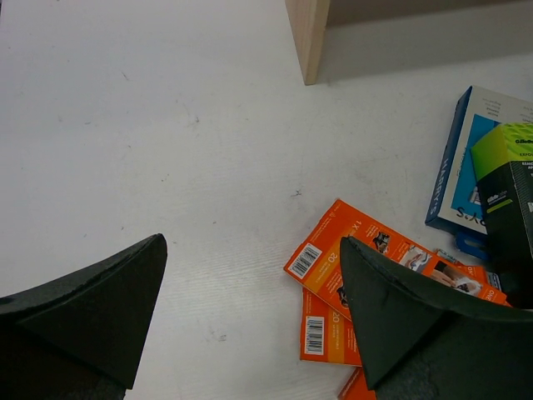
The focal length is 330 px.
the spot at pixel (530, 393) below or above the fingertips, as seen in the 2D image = below
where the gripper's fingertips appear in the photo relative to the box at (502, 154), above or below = below
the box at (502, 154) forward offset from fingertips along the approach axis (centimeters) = 16.9
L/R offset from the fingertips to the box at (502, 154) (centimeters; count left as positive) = -24.4
